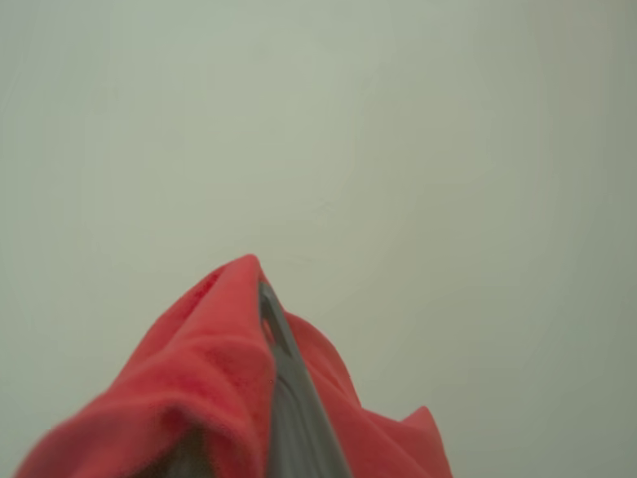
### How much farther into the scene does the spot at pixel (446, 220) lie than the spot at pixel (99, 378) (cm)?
24.3 centimeters

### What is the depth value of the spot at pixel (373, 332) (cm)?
68.7 centimeters

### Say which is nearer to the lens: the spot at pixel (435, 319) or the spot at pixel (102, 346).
the spot at pixel (102, 346)

